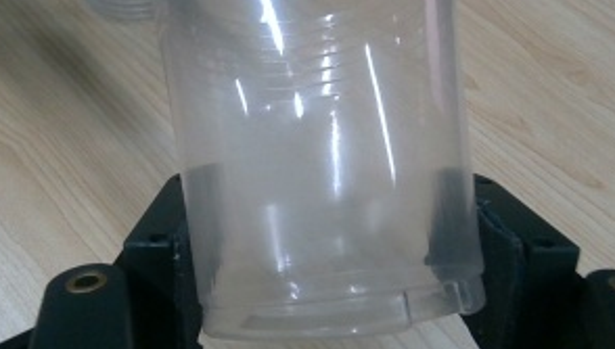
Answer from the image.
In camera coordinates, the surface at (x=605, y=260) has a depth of 23.1 cm.
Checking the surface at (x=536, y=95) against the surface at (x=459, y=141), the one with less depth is the surface at (x=459, y=141).
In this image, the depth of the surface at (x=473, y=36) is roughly 28.7 cm.
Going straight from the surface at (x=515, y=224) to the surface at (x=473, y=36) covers 23.8 cm.
